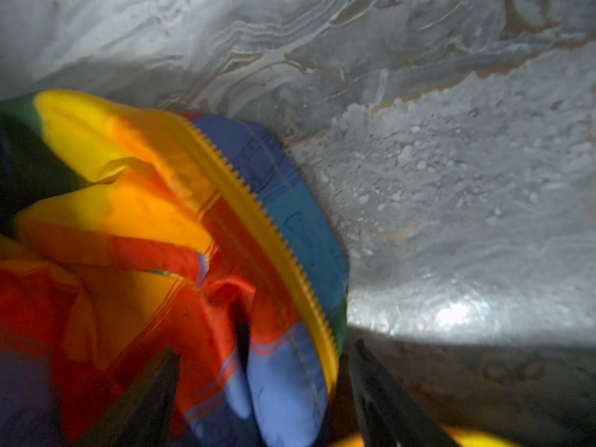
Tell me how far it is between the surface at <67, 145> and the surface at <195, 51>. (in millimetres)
Around 84 mm.
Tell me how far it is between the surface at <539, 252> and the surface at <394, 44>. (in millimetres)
Around 91 mm.
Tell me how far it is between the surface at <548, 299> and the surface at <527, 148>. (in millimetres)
Around 55 mm.
